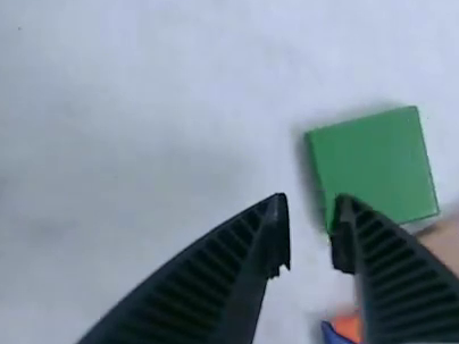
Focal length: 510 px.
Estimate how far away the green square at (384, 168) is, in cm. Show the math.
Physical size ≈ 3.6 cm
Endpoints: (320, 183), (428, 159)
Size in pixels = √((428 - 320)² + (183 - 159)²) = 111 px
Depth = focal length · physical size / size in pixels = 510 · 3.6 / 111 = 16.5 cm
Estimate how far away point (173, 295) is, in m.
0.095
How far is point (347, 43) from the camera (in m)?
0.173
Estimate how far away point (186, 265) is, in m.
0.102
